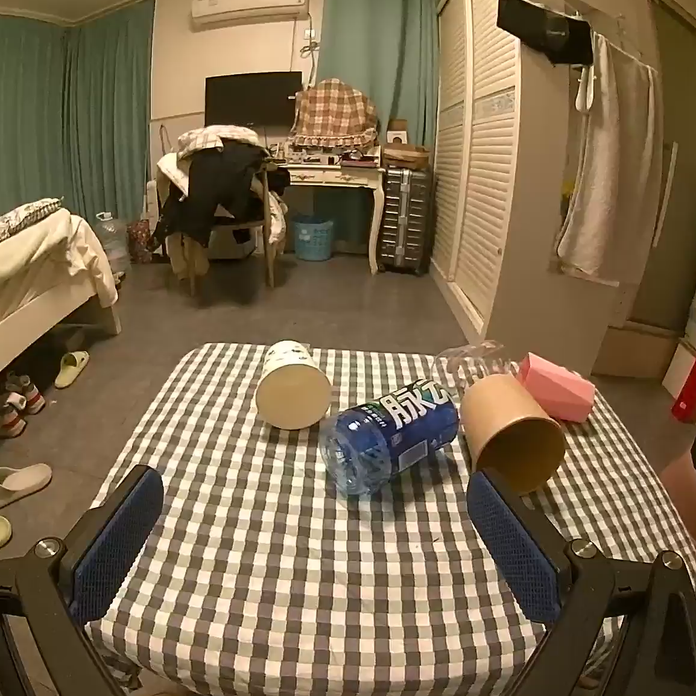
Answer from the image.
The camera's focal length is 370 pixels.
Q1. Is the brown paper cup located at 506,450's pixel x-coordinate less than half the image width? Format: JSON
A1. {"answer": "no"}

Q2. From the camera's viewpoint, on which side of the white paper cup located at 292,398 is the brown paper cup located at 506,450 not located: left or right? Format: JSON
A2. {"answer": "left"}

